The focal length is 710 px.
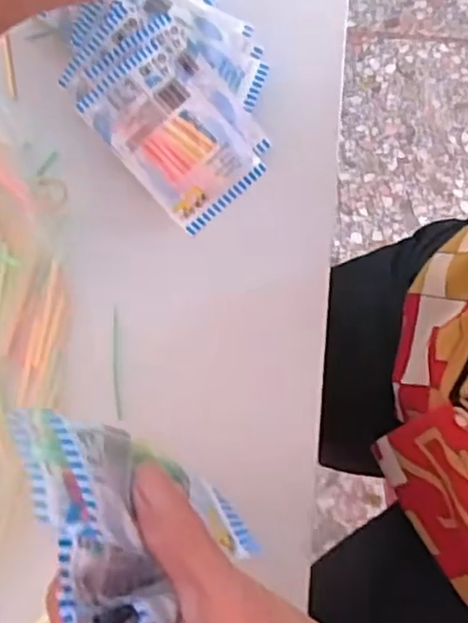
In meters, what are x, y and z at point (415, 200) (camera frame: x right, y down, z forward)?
(0.311, -0.192, 1.196)

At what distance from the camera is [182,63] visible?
1.415ft

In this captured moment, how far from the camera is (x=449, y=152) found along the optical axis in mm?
1226

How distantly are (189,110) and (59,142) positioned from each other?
0.311 feet

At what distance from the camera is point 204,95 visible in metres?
0.434

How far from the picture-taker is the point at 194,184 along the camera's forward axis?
430 millimetres

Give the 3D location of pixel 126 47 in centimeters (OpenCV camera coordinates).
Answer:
(-6.5, -16.2, 42.6)

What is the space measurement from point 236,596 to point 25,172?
0.947 feet

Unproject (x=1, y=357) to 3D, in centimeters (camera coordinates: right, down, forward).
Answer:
(-12.5, 2.4, 39.8)

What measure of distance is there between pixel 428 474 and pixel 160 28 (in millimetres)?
320

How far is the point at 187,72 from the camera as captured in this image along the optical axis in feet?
1.420

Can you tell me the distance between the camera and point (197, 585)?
252 mm

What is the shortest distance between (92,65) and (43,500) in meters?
0.292

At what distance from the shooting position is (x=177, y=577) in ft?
0.828

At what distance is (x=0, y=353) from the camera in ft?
1.310

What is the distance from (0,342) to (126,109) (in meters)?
0.152

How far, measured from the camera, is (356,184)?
1207 millimetres

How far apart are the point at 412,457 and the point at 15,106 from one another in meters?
0.333
